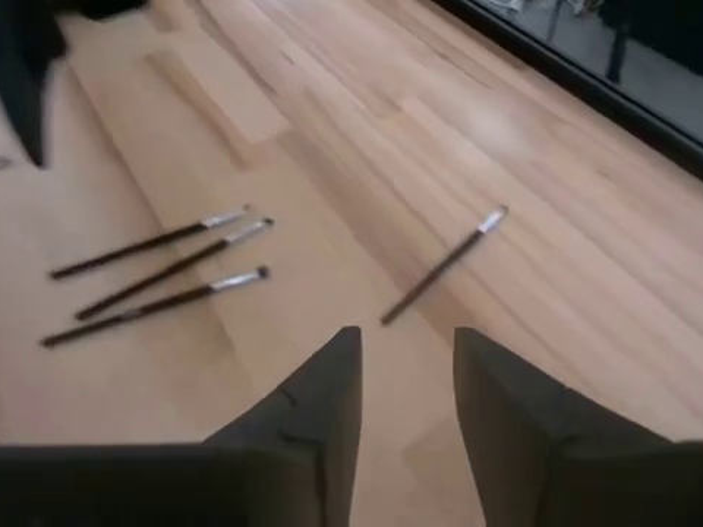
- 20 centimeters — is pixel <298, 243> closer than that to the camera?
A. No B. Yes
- A
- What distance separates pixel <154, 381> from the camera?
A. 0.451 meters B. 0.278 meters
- B
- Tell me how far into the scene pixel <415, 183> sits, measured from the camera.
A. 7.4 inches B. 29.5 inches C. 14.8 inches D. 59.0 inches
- C
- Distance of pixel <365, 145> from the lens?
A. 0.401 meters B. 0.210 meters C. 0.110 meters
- A
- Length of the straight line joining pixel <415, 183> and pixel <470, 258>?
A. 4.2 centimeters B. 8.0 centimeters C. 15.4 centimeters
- B
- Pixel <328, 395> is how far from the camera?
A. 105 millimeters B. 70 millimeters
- B
